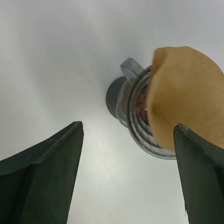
Prompt: Before grasping the filter at pixel (191,98), does the gripper need to go left? (yes/no)
Response: no

Prompt: Could you work out how far sideways the hand has to go to line up with the dripper at pixel (137,115)?
Response: right 10 millimetres

Prompt: The dripper at pixel (137,115): still ahead of the fingertips after they advance 90 millimetres in the direction they face? (yes/no)
Response: no

Prompt: Report the distance the filter at pixel (191,98) lies ahead of the fingertips along the gripper's heading.
Response: 70 millimetres

